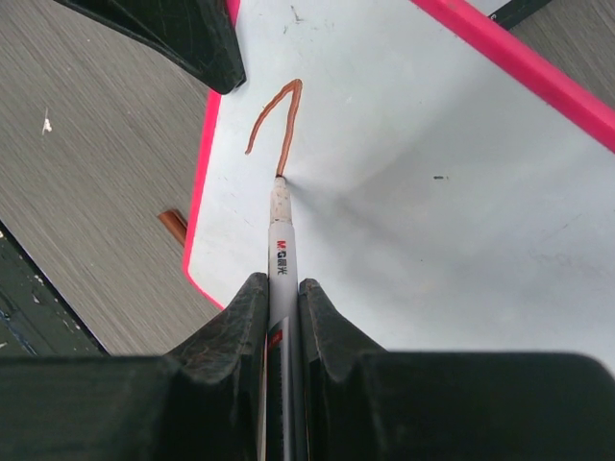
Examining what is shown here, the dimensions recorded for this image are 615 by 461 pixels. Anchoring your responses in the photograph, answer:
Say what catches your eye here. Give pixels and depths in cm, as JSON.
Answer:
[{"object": "board", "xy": [468, 212], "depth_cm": 13.7}, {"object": "white marker", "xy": [280, 245], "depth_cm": 14.3}]

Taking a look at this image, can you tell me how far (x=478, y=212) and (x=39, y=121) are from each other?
379 millimetres

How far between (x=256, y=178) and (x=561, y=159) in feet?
0.40

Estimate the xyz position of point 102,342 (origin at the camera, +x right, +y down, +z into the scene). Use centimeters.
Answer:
(-19.7, 10.7, 38.9)

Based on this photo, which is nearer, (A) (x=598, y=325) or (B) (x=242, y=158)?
(A) (x=598, y=325)

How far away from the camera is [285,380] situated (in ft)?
0.34

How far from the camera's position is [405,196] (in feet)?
0.49

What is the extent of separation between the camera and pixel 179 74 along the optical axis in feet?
1.11

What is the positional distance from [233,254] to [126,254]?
15.4 centimetres

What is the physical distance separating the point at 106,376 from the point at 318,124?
126 mm

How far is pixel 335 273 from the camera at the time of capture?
0.697 ft

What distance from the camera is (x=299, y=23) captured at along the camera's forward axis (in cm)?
12.2

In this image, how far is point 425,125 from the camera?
12.4 cm

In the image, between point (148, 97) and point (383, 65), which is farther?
point (148, 97)

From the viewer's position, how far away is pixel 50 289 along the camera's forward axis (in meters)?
0.39

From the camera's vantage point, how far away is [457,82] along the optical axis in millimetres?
109

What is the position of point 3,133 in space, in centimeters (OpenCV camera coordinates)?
(-27.5, -8.8, 36.4)

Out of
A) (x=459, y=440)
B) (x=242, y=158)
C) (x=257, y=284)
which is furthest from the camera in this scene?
(x=242, y=158)
